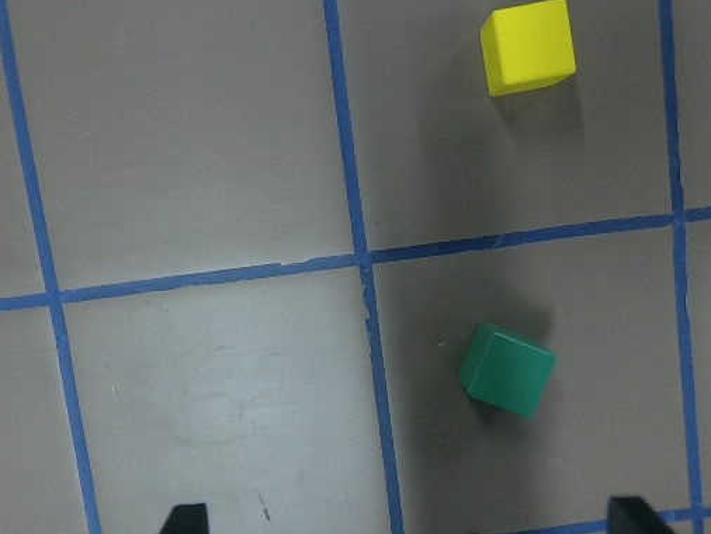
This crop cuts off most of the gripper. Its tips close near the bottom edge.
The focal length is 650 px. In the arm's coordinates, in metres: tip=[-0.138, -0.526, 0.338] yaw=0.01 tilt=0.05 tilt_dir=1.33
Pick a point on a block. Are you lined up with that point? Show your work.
Block: at (527, 40)
Spot straight below the gripper: (367, 324)
Error right in the image ≈ 0.108 m
Error up in the image ≈ 0.196 m
Image right, in the arm's axes = (cos(yaw), sin(yaw)) = (cos(0.01), sin(0.01)) = (1.000, 0.010)
Image up, in the arm's axes = (-sin(yaw), cos(yaw)) = (-0.010, 1.000)
Move = error right × image right + error up × image up = 0.108 × (1.000, 0.010) + 0.196 × (-0.010, 1.000) = (0.106, 0.197) m
Target = tip + move = (-0.138, -0.526) + (0.106, 0.197) = (-0.032, -0.329) m
Length of the move = √(0.106² + 0.197²) = 0.224 m
Lined up (within 0.02 m)? 0.224 ≥ 0.02, so no
